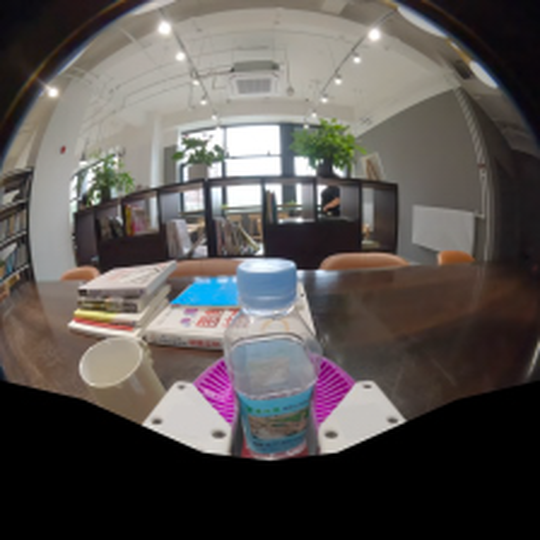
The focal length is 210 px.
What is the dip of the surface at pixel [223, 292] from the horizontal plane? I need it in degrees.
2
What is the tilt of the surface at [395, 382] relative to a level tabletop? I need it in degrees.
0
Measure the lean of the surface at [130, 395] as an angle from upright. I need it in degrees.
4
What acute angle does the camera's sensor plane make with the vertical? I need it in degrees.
17
